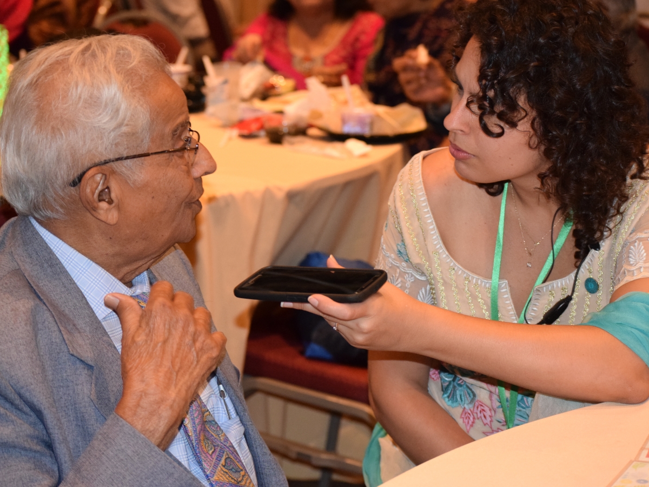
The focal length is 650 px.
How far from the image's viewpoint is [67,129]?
1.09m

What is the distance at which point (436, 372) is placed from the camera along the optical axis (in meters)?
1.58

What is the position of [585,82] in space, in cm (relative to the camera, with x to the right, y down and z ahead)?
(50, -31, 125)

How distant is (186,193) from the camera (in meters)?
1.26

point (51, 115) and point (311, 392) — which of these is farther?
point (311, 392)

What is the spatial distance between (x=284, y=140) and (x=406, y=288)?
133cm

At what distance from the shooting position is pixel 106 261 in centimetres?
121

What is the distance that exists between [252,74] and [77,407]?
2.59 meters

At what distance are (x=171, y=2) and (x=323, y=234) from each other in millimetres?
3848

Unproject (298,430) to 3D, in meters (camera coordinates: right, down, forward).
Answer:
(-0.10, 0.73, 2.54)

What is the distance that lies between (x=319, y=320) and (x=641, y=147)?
1.02 m

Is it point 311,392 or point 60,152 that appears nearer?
point 60,152

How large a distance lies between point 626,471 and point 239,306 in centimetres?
133

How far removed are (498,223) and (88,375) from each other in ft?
3.12

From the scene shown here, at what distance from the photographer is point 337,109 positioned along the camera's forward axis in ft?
9.54

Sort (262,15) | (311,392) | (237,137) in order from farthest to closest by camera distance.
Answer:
1. (262,15)
2. (237,137)
3. (311,392)

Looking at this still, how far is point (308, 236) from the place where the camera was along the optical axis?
245 cm

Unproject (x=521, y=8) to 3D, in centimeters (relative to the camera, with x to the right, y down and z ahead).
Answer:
(38, -46, 127)

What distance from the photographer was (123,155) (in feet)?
3.75

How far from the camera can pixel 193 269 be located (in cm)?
202

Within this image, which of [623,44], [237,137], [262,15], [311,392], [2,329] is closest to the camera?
[2,329]

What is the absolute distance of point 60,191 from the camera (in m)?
1.12
